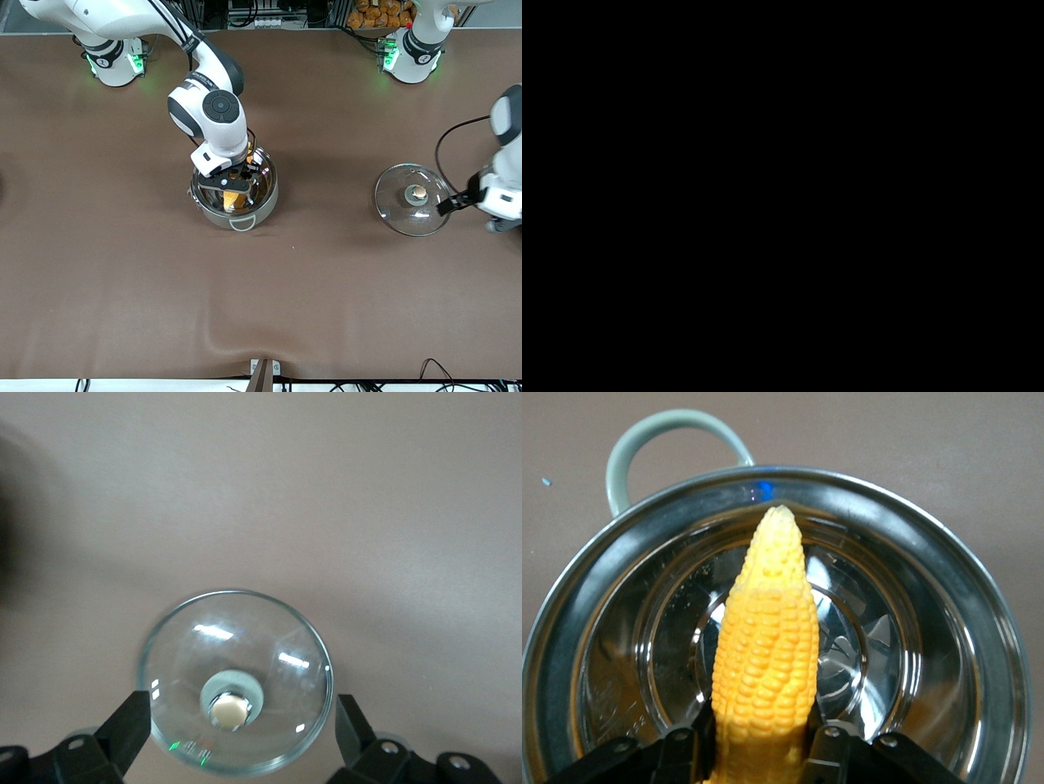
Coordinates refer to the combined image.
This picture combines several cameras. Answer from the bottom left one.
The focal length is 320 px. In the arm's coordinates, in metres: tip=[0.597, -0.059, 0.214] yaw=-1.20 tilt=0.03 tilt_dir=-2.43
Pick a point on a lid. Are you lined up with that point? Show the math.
Lid: pixel (261, 637)
Where the gripper would land: (253, 622)
Gap right in the image ≈ 0.010 m
Gap up in the image ≈ -0.019 m
Image right, in the arm's axes = (cos(yaw), sin(yaw)) = (cos(-1.20), sin(-1.20)) = (0.362, -0.932)
Image up, in the arm's axes = (-sin(yaw), cos(yaw)) = (0.932, 0.362)
Move = gap right × image right + gap up × image up = 0.010 × (0.362, -0.932) + (-0.019) × (0.932, 0.362) = (-0.014, -0.016) m
New position = tip + move = (0.597, -0.059) + (-0.014, -0.016) = (0.583, -0.075) m
Length of the move = √((-0.014)² + (-0.016)²) = 0.021 m
Lined up (within 0.02 m)? 0.021 ≥ 0.02, so no
